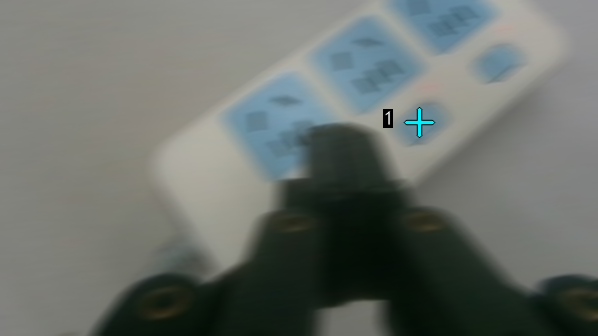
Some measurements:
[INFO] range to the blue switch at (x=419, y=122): 15 cm
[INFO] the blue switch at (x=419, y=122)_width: 1 cm
